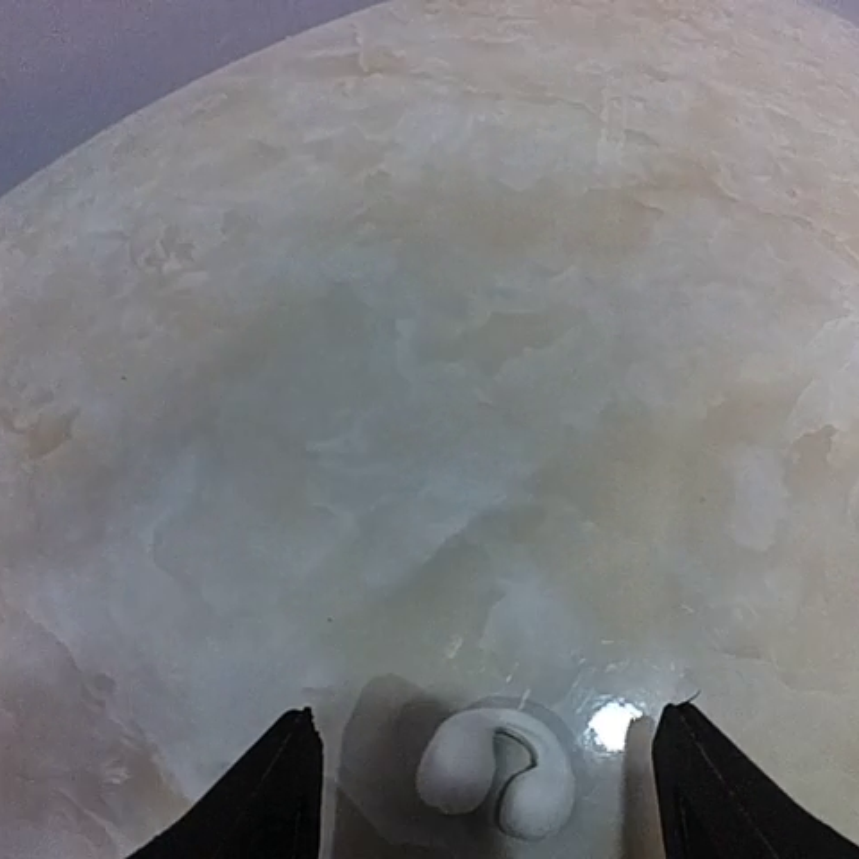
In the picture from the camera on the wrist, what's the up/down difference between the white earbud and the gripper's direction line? Down by 1.0 centimeters
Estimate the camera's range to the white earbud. 9.8 centimeters
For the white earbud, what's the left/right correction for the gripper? Left by 0.6 centimeters
